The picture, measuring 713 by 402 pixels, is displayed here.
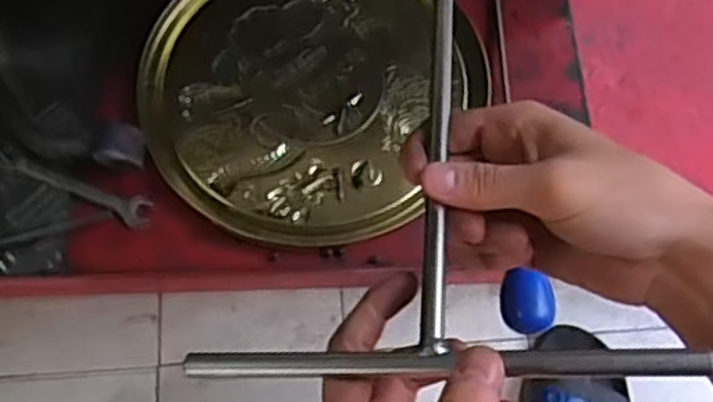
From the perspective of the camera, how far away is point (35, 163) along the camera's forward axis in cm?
59.2

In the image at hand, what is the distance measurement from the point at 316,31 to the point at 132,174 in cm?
18.3

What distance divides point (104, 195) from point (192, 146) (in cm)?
7.2

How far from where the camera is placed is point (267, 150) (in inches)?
23.39

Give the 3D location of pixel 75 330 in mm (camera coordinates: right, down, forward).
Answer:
(-305, 140, 876)

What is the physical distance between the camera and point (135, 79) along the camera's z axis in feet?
2.013

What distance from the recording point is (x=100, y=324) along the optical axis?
87.9 centimetres

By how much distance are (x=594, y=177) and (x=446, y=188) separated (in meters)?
0.060

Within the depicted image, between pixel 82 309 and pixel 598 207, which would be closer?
pixel 598 207

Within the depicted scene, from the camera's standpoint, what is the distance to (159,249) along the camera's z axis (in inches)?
22.65

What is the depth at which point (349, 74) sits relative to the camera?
617 mm

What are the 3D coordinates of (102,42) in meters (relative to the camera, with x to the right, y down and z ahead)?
(-0.204, -0.128, 0.633)

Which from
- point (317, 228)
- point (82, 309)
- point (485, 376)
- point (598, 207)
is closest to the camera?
point (485, 376)

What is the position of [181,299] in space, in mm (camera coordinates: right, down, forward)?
(-193, 108, 886)

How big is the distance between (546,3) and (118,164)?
0.366 meters

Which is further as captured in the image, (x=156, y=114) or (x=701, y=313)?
(x=156, y=114)

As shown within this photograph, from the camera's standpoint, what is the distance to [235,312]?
2.882 feet

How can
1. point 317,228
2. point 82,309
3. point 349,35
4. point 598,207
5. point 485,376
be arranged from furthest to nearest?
point 82,309, point 349,35, point 317,228, point 598,207, point 485,376

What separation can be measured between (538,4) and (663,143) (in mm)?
260

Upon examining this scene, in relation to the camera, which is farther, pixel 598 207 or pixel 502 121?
pixel 502 121

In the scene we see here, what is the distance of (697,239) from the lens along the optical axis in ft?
1.047

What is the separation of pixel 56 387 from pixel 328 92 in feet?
1.537

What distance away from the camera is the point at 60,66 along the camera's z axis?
0.645 metres
